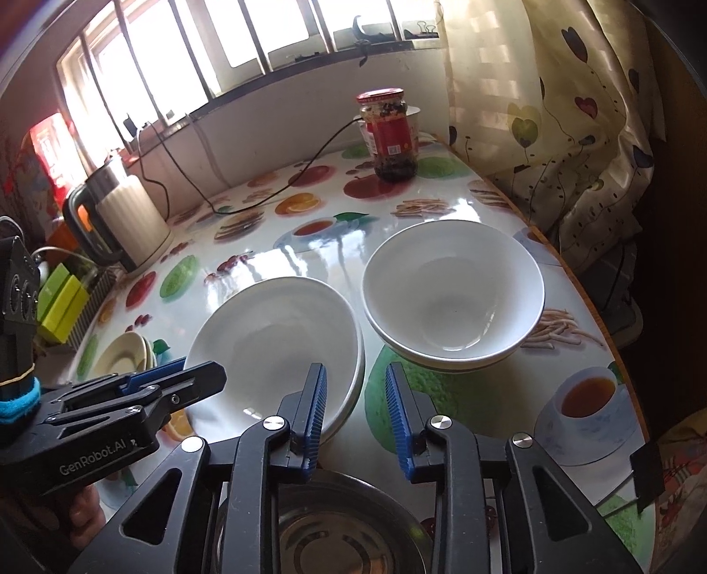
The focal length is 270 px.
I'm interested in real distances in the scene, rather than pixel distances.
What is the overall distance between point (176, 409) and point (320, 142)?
1.894ft

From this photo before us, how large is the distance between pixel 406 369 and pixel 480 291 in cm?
7.6

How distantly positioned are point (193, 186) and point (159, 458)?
0.612 meters

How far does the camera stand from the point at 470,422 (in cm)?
14.8

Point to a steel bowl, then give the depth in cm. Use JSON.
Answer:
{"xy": [336, 529], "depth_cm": 11.9}

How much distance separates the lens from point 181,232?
49.2 centimetres

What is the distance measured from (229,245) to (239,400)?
0.937 ft

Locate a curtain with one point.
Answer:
(575, 132)

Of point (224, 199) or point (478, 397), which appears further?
point (224, 199)

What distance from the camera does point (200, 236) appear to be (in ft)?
1.431

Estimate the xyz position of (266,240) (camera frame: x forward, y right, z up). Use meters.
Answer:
(0.350, -0.118, 0.081)

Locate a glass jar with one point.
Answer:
[391,136]

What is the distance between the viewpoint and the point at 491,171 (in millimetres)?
411

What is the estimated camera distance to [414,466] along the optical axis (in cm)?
6.4

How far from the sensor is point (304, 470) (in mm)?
62

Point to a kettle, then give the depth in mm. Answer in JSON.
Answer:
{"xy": [127, 220], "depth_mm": 366}

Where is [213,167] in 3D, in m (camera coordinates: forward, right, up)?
(0.531, -0.334, 0.318)

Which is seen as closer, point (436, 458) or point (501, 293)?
point (436, 458)

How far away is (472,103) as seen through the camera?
1.152 feet

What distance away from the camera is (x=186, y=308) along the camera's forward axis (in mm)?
302

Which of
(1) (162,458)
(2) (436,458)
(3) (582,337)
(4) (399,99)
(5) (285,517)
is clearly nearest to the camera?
(2) (436,458)
